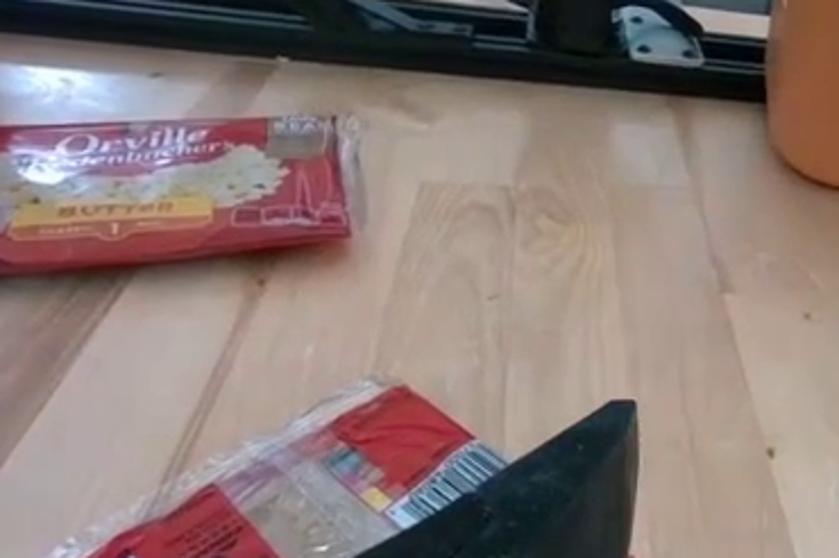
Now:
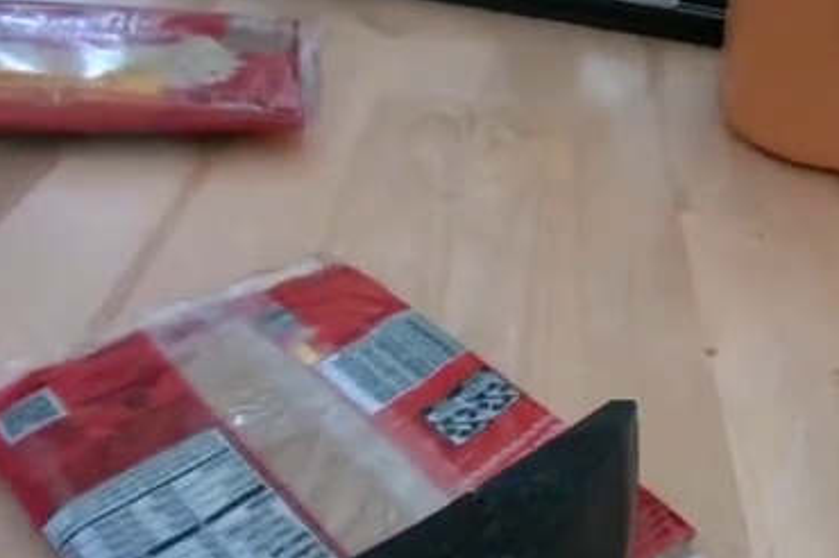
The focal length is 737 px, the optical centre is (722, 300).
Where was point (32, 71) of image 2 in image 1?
[91, 203]
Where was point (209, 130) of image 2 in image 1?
[260, 247]
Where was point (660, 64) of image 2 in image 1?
[690, 125]
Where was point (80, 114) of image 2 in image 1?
[138, 245]
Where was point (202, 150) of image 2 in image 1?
[254, 268]
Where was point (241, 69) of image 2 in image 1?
[286, 178]
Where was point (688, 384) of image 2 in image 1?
[750, 492]
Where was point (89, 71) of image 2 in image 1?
[143, 197]
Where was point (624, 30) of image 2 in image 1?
[651, 91]
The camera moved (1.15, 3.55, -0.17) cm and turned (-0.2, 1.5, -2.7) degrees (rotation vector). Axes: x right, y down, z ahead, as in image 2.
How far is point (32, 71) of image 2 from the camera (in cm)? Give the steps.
In image 1: (91, 203)
Lens distortion: too large to triangulate
Estimated depth ≈ 26.9 cm
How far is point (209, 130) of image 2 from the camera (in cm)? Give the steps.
In image 1: (260, 247)
Lens distortion: small
Without the rotation = (260, 247) rotated by (0.2, -1.5, 2.7) degrees = (236, 221)
Disparity in y = 221 - 130 = 91 px
Pixels from centre = 221 - 300 = -79 px
Depth = (focal length × move down - pixels from centre × move ahead) / disparity = (737 × 3.55 - (-79) × (-0.17)) / 91 = (2616.35 - 13.43) / 91 = 2602.92 / 91 = 28.6 cm
